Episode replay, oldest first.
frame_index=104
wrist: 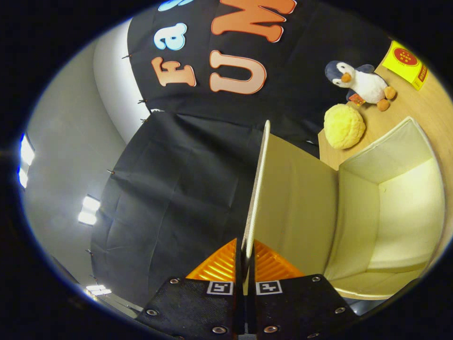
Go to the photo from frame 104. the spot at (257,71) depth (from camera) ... 58.0 cm
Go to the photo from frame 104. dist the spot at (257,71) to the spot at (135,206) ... 116.3 cm
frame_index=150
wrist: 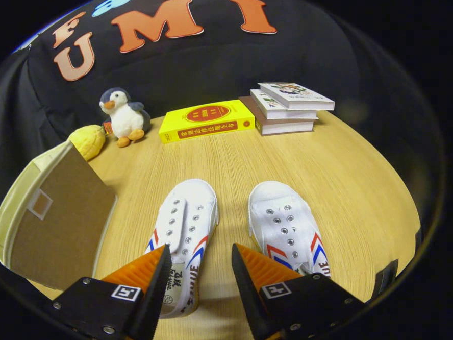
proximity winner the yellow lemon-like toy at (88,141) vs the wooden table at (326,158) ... The wooden table
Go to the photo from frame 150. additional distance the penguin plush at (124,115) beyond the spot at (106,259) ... 24.2 cm
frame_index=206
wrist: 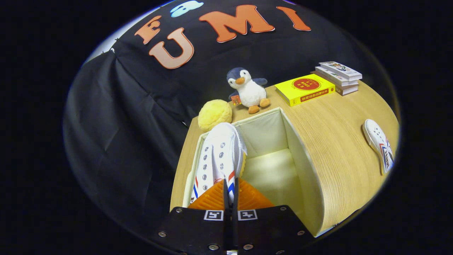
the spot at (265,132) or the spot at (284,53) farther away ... The spot at (284,53)
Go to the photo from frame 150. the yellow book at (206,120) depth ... 44.2 cm
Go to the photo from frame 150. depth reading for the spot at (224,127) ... 44.4 cm
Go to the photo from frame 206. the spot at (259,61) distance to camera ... 54.4 cm
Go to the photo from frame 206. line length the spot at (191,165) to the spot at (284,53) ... 84.2 cm
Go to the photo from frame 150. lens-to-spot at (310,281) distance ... 6.5 cm
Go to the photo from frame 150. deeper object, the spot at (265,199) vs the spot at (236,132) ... The spot at (236,132)
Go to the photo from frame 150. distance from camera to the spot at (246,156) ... 36.2 cm
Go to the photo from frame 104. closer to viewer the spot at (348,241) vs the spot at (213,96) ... The spot at (348,241)
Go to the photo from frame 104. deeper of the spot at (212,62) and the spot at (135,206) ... The spot at (135,206)
